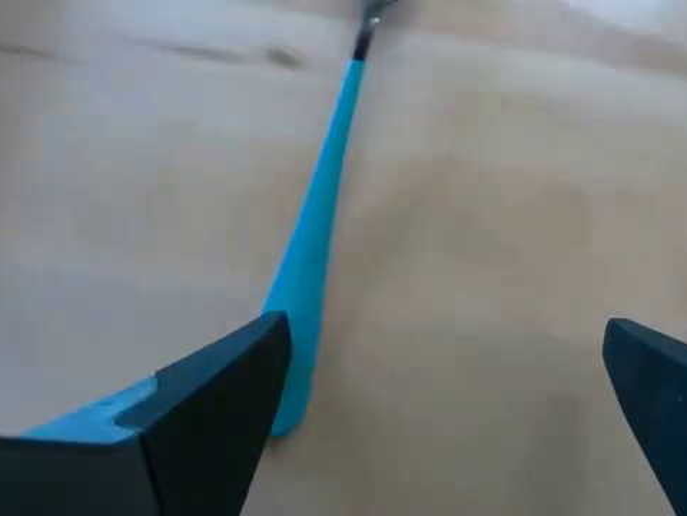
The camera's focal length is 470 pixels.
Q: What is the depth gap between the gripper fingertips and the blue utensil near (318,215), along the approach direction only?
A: 0.018 m
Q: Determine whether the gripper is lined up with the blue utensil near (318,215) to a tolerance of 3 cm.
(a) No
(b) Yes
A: (a)
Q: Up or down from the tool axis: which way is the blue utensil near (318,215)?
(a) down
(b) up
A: (b)
